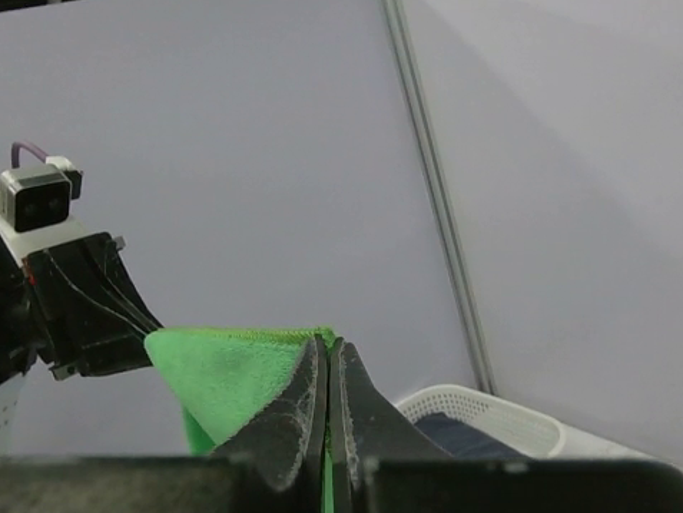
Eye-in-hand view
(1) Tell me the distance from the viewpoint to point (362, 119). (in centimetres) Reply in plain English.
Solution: From the lens, point (362, 119) is about 105.5 cm away.
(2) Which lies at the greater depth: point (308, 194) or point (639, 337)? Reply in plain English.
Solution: As for point (308, 194) and point (639, 337), the farther away is point (308, 194).
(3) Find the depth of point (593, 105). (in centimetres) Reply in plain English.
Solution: The distance from the camera to point (593, 105) comes out to 80.1 cm.
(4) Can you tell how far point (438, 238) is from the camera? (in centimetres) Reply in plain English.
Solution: In this image, the depth of point (438, 238) is roughly 115.5 cm.
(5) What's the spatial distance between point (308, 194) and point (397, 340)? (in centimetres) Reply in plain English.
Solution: Point (308, 194) and point (397, 340) are 34.9 cm apart.
